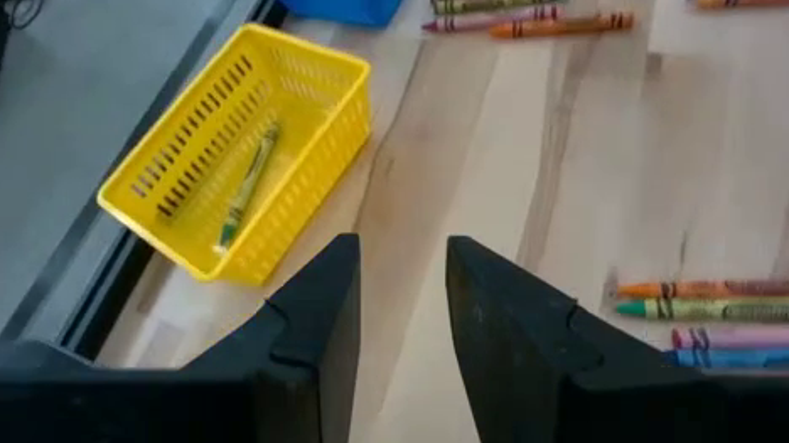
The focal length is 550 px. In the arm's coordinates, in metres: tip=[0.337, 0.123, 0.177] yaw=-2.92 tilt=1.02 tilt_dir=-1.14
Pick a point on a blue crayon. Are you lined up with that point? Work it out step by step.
Blue crayon: at (786, 359)
Where the gripper would land if lowered straight down: (502, 428)
Gap right in the image ≈ 0.120 m
Gap up in the image ≈ 0.018 m
Image right, in the arm's axes = (cos(yaw), sin(yaw)) = (cos(-2.92), sin(-2.92)) = (-0.976, -0.220)
Image up, in the arm's axes = (-sin(yaw), cos(yaw)) = (0.220, -0.976)
Move = gap right × image right + gap up × image up = 0.120 × (-0.976, -0.220) + 0.018 × (0.220, -0.976) = (-0.113, -0.044) m
New position = tip + move = (0.337, 0.123) + (-0.113, -0.044) = (0.224, 0.079) m
Length of the move = √((-0.113)² + (-0.044)²) = 0.121 m
Lined up (within 0.02 m)? 0.121 ≥ 0.02, so no
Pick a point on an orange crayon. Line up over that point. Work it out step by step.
Orange crayon: at (697, 290)
Where the gripper would land if lowered straight down: (502, 428)
Gap right in the image ≈ 0.097 m
Gap up in the image ≈ 0.051 m
Image right, in the arm's axes = (cos(yaw), sin(yaw)) = (cos(-2.92), sin(-2.92)) = (-0.976, -0.220)
Image up, in the arm's axes = (-sin(yaw), cos(yaw)) = (0.220, -0.976)
Move = gap right × image right + gap up × image up = 0.097 × (-0.976, -0.220) + 0.051 × (0.220, -0.976) = (-0.083, -0.071) m
New position = tip + move = (0.337, 0.123) + (-0.083, -0.071) = (0.254, 0.052) m
Length of the move = √((-0.083)² + (-0.071)²) = 0.109 m
Already lined up (within 0.02 m)? 0.109 ≥ 0.02, so no
